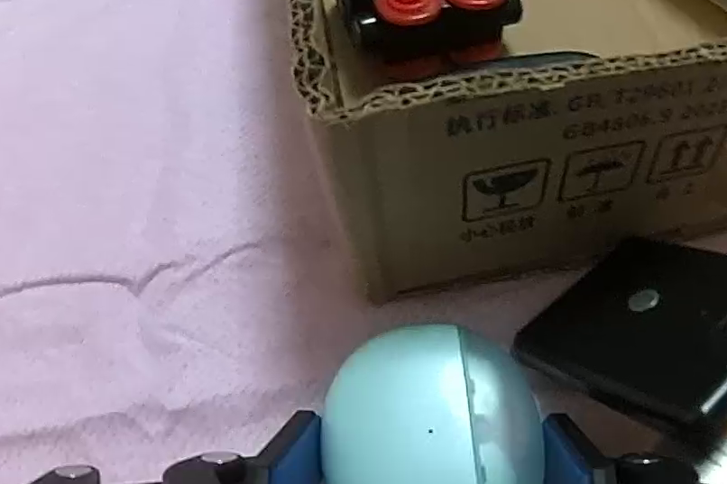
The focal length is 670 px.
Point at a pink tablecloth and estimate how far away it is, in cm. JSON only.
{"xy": [81, 168], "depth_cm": 21.2}
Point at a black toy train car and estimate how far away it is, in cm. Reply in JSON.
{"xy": [419, 1], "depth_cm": 18.6}
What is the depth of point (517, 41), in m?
0.218
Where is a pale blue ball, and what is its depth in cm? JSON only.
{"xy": [433, 461], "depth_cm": 13.1}
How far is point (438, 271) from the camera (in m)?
0.178
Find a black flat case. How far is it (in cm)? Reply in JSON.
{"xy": [672, 334], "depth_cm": 14.3}
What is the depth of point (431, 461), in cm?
13.1
